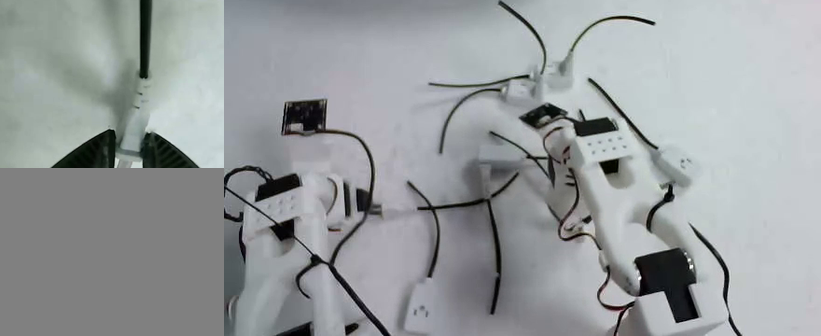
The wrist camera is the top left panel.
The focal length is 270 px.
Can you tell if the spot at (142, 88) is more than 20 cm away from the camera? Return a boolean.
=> false
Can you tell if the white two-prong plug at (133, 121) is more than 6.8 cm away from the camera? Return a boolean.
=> true
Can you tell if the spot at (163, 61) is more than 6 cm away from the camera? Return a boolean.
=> true
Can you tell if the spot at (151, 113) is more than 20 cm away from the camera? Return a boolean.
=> false
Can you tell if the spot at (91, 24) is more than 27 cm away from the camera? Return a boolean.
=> false
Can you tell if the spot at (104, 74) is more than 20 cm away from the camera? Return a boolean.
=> false
